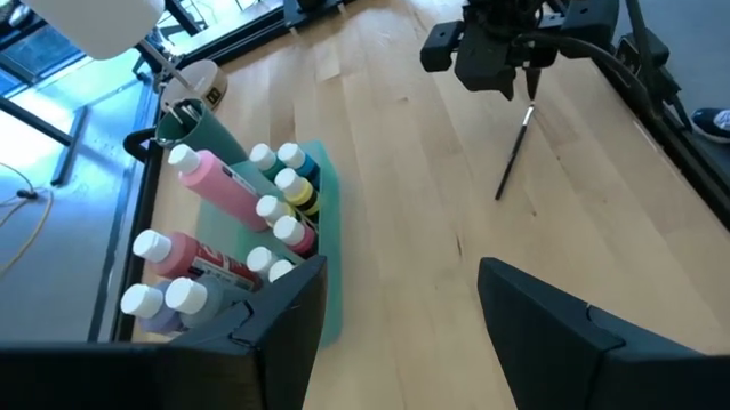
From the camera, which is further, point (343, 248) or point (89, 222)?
point (89, 222)

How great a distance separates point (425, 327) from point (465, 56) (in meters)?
0.276

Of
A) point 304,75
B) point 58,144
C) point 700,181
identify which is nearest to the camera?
point 700,181

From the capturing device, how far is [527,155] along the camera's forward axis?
17.23 inches

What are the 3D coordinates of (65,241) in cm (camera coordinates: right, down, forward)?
(-178.6, 21.8, 219.6)

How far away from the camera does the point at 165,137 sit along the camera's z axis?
1.753ft

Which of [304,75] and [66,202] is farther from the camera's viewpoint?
[66,202]

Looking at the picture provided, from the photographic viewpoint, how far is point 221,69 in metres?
0.792

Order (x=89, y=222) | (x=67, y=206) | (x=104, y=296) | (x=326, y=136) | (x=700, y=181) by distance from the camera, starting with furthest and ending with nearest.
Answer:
(x=67, y=206) → (x=89, y=222) → (x=104, y=296) → (x=326, y=136) → (x=700, y=181)

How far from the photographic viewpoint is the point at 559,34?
33.7cm

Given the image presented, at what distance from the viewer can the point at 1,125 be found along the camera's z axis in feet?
10.825

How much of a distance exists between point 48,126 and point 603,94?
3.411 metres

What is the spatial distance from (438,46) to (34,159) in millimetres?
3571

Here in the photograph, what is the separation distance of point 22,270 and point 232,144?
2.528 m

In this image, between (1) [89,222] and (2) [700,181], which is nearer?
(2) [700,181]

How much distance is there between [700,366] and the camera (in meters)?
0.042

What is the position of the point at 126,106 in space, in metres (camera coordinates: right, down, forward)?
(-1.768, -0.728, 2.734)

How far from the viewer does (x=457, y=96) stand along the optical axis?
519mm

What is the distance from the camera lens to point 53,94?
10.742ft

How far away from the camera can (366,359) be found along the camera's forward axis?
395 millimetres

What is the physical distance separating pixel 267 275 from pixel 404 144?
10.14 inches

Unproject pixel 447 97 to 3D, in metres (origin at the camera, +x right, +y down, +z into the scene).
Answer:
(0.117, -0.153, 0.525)

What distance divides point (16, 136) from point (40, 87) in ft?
2.055
